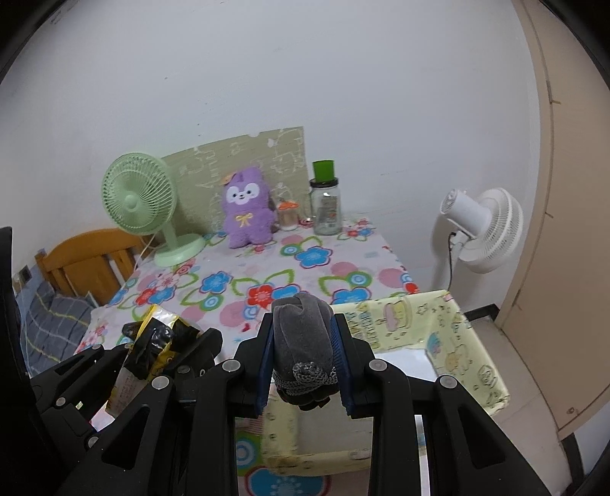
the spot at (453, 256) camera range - 0.64 metres
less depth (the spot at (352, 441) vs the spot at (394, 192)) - the spot at (352, 441)
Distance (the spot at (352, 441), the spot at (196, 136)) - 0.76 metres
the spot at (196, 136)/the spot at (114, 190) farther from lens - the spot at (196, 136)
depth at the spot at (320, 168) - 0.52 metres
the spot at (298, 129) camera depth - 0.59 metres
